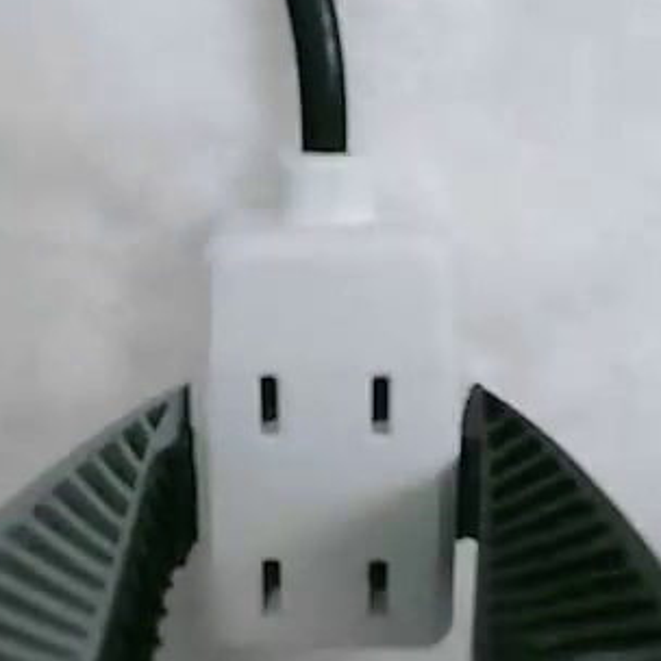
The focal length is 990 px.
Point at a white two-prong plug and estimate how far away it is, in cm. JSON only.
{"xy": [329, 438], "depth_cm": 11.1}
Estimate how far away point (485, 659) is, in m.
0.084
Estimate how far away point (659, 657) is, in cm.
8.4
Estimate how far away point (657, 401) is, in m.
0.126
